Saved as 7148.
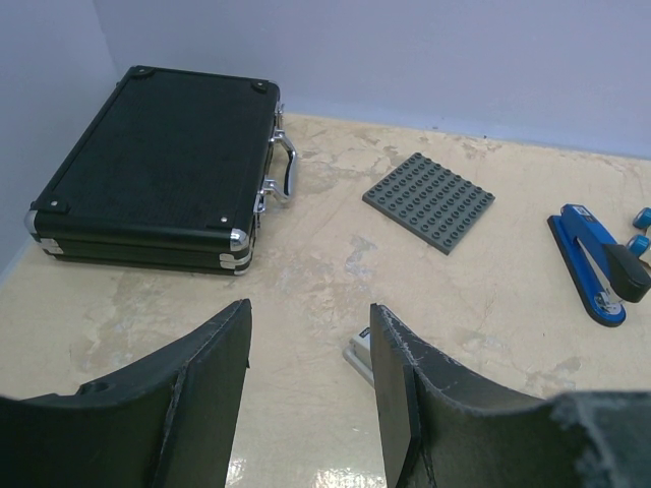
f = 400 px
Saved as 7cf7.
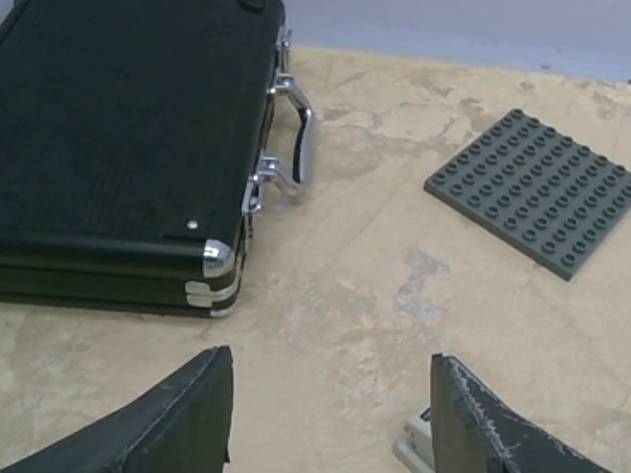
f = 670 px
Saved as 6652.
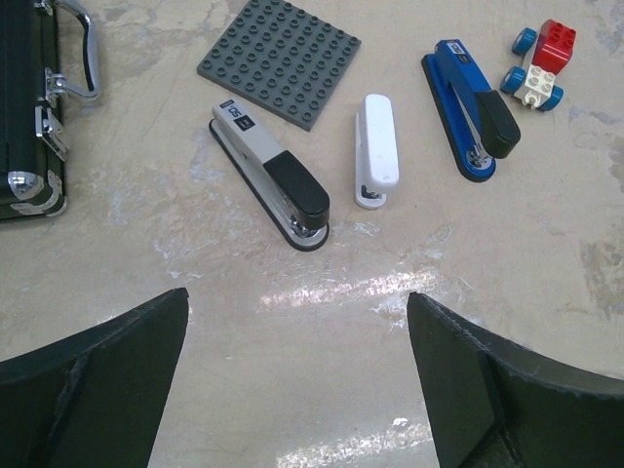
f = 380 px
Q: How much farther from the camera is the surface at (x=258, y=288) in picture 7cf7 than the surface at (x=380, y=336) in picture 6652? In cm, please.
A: 10.2cm
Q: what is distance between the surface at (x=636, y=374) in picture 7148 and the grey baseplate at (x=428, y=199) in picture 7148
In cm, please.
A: around 28.3cm
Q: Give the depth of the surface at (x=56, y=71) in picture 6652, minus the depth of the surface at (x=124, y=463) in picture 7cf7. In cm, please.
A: 24.7cm
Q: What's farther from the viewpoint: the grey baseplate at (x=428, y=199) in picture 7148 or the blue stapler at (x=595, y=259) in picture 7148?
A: the grey baseplate
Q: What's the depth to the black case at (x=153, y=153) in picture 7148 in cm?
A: around 42.8cm
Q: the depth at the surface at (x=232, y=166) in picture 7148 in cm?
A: around 42.8cm
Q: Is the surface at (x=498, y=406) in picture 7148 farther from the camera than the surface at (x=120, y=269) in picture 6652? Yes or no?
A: no
